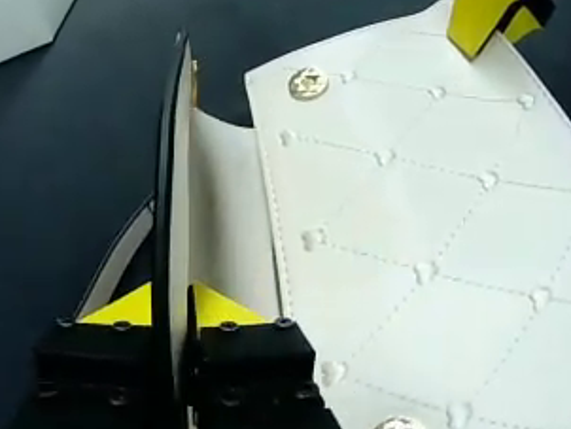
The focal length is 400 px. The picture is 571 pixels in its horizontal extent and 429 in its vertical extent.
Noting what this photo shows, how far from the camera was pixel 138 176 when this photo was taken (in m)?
0.23

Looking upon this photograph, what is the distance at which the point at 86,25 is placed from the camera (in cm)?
36.2

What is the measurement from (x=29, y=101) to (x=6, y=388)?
0.26 metres

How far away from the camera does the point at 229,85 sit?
26.5cm

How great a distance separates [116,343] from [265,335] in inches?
1.30

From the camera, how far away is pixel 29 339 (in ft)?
0.59

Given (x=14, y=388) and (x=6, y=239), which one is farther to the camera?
(x=6, y=239)

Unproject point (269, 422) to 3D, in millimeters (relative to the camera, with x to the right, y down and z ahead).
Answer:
(-1, 40, 69)

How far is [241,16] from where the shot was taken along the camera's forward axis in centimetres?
31.3

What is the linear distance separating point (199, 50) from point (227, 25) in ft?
0.12

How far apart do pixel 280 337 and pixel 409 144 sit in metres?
0.11

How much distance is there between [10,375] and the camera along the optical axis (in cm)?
16.9

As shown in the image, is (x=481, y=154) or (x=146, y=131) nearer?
(x=481, y=154)

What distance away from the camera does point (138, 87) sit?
0.923 feet

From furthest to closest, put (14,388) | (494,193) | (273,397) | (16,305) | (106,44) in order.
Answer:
(106,44)
(16,305)
(14,388)
(494,193)
(273,397)

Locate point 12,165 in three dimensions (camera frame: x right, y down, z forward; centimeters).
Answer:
(-21.1, -3.3, 25.8)

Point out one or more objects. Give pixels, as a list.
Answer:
- quilted panel (460, 265)

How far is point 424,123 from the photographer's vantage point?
0.16 m
